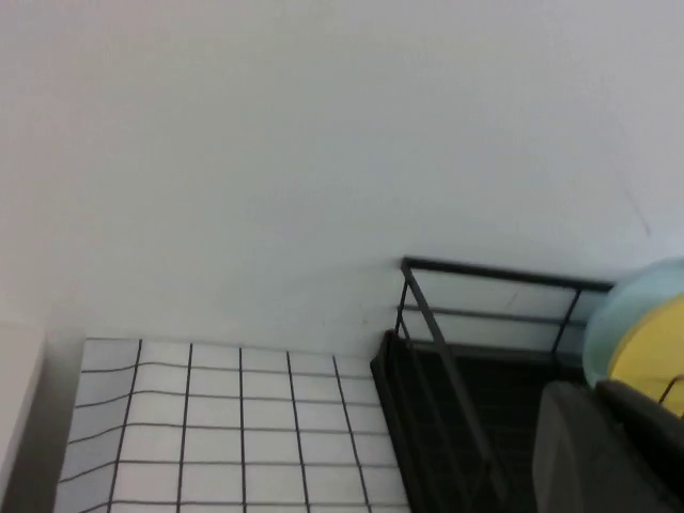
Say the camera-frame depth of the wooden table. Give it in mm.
No wooden table in this image
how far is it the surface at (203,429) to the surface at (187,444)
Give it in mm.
20
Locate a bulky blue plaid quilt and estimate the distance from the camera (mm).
No bulky blue plaid quilt in this image
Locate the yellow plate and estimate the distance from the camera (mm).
(648,353), 599 mm
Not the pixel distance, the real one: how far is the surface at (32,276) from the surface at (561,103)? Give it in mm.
469
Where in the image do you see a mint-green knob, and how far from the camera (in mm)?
Not in this picture
